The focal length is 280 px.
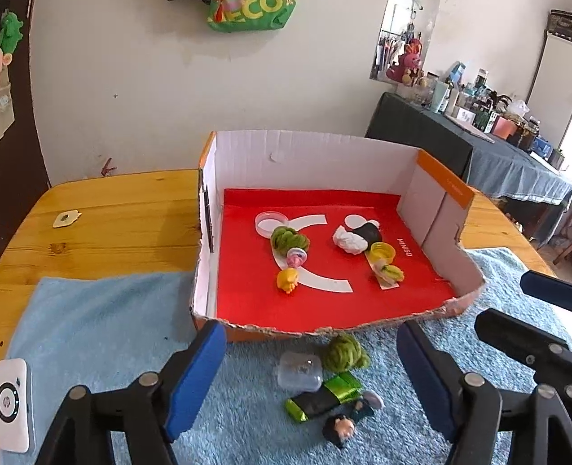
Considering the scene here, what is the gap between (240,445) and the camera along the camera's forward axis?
0.154 m

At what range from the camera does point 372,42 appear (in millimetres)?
1052

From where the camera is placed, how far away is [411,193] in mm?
373

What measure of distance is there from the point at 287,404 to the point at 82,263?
0.954 feet

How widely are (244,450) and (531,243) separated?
1990mm

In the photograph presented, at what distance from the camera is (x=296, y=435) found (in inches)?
6.47

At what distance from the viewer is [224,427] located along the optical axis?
0.540 feet

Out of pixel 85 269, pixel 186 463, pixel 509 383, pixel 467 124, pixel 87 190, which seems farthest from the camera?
pixel 467 124

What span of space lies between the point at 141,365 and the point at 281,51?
1.253 metres

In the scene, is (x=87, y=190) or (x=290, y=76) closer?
(x=87, y=190)

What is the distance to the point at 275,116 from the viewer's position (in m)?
1.248

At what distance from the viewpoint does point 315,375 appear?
19.1cm

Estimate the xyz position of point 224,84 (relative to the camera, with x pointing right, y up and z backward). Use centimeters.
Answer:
(-28.8, 67.1, -110.2)

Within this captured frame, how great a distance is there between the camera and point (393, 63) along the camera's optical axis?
1138 mm

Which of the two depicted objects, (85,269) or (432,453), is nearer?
(432,453)

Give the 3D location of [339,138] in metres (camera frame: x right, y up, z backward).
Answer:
(0.066, 0.122, -0.335)

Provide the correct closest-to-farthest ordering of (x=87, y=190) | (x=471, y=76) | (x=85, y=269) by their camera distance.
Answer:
(x=85, y=269), (x=87, y=190), (x=471, y=76)

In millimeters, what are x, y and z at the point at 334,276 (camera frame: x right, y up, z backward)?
(51, -47, -287)

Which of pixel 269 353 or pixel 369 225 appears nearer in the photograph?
pixel 269 353

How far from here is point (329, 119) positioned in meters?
1.306

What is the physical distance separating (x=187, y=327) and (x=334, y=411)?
0.146 m

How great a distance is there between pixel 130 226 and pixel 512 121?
1786mm

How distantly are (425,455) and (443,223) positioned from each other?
0.860 ft
